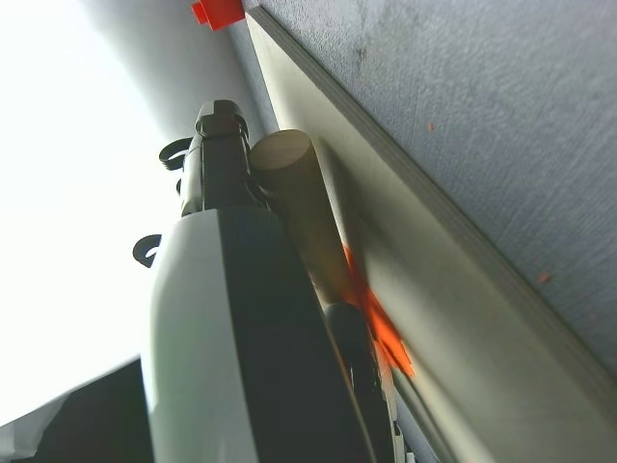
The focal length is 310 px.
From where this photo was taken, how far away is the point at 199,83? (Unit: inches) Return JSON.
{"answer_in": 10.0}
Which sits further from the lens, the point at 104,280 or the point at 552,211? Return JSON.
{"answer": "point at 104,280"}
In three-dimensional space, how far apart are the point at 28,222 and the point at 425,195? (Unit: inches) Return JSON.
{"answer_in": 15.2}
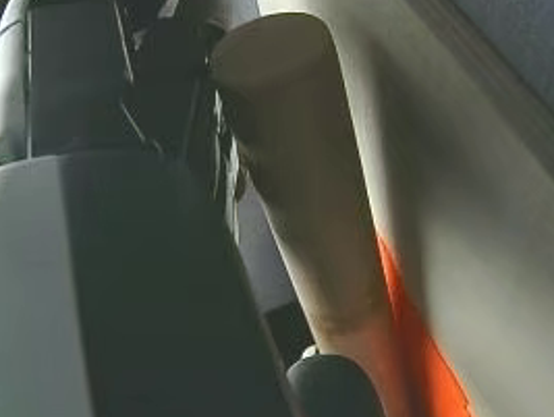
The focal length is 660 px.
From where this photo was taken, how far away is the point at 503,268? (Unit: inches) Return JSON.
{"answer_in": 4.8}
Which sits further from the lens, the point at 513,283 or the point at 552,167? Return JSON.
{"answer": "point at 513,283"}
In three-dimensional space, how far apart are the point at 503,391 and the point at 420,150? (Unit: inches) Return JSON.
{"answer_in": 2.3}
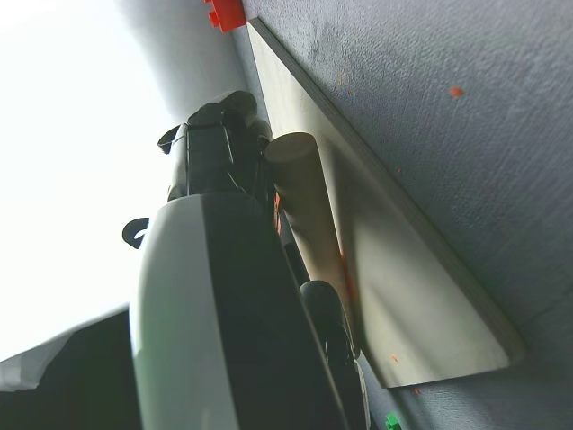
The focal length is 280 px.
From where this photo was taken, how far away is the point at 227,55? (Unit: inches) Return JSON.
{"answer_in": 12.2}
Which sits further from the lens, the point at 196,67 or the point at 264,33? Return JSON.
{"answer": "point at 196,67"}
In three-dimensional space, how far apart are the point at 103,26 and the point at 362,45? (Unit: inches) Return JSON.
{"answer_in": 11.4}
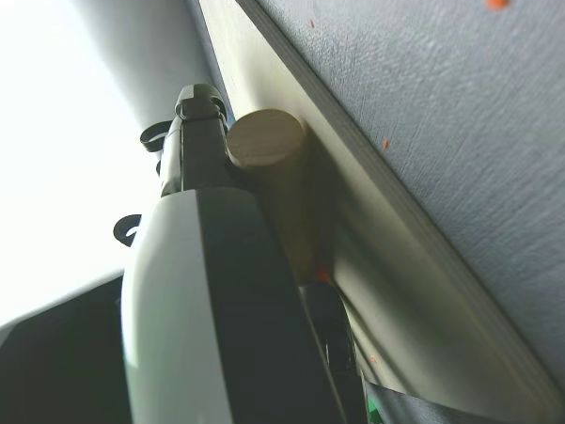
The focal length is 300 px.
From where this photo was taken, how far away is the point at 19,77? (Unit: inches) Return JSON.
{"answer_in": 10.8}
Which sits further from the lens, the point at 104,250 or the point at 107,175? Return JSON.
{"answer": "point at 104,250"}
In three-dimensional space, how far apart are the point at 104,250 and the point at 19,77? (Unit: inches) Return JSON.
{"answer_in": 11.0}
